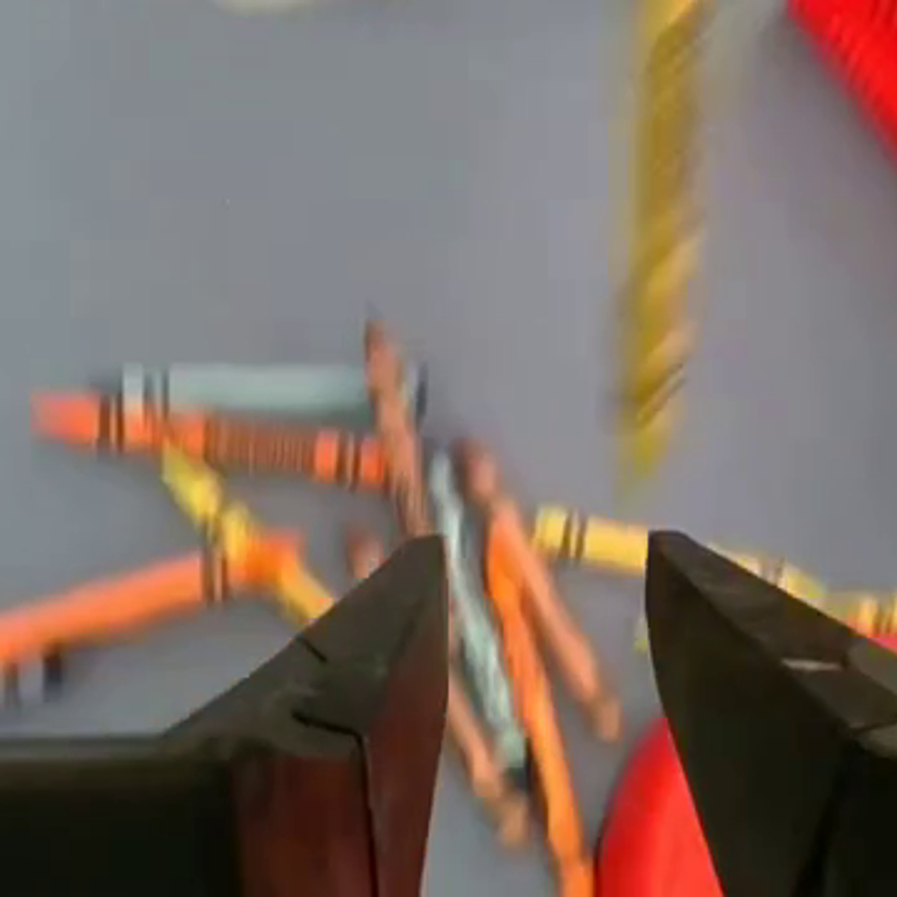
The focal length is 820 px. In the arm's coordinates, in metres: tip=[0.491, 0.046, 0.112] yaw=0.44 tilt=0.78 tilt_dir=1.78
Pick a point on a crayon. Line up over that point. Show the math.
Crayon: at (83, 419)
Where the gripper would land: (416, 678)
Gap right in the picture ≈ -0.088 m
Gap up in the picture ≈ 0.059 m
Picture right, in the arm's axes = (cos(yaw), sin(yaw)) = (cos(0.44), sin(0.44)) = (0.905, 0.426)
Picture up, in the arm's axes = (-sin(yaw), cos(yaw)) = (-0.426, 0.905)
Move = gap right · picture right + gap up · picture up = -0.088 · (0.905, 0.426) + 0.059 · (-0.426, 0.905) = (-0.105, 0.016) m
New position = tip + move = (0.491, 0.046) + (-0.105, 0.016) = (0.386, 0.062) m
Length of the move = √((-0.105)² + 0.016²) = 0.106 m
Already lined up (within 0.02 m)? 0.106 ≥ 0.02, so no
